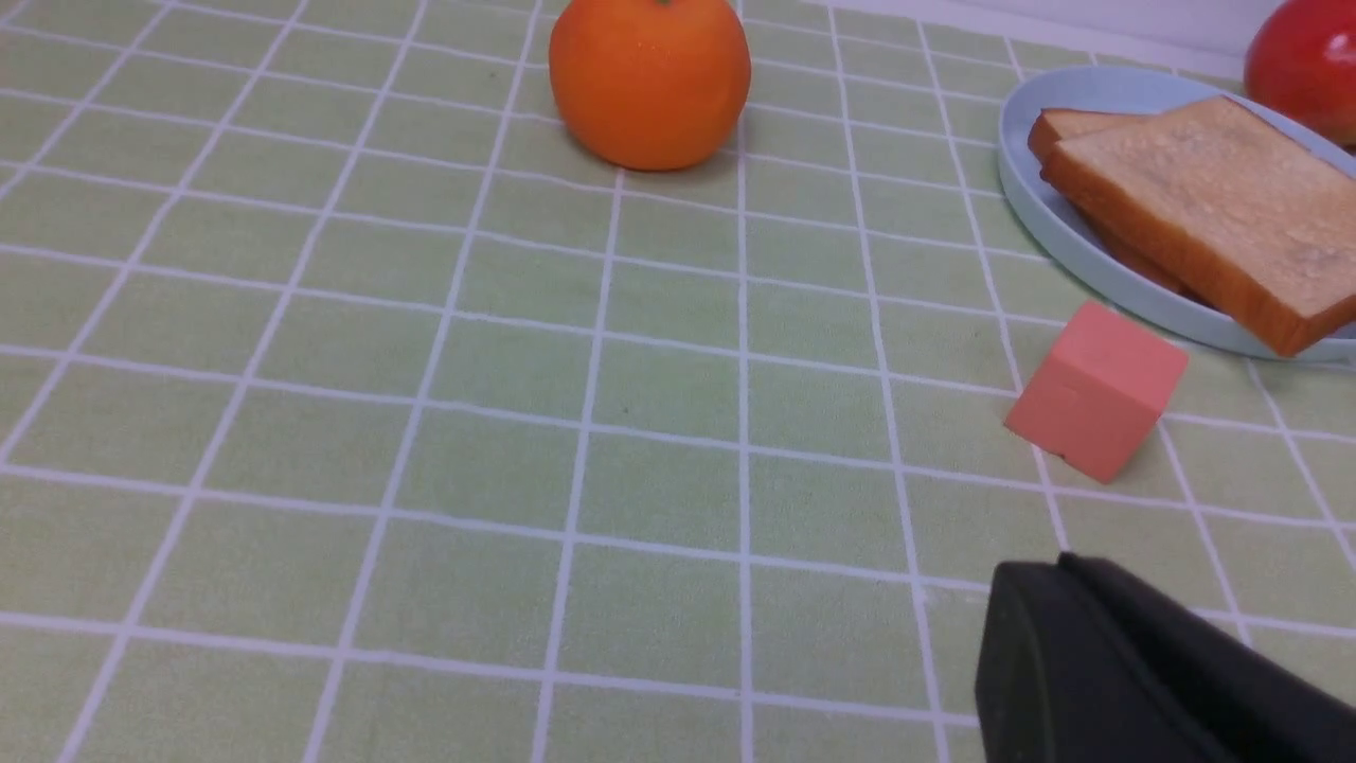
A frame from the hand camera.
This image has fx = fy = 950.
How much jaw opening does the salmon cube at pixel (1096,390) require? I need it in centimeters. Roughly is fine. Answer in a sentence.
A grasp on the salmon cube at pixel (1096,390) requires a jaw opening of about 4 cm.
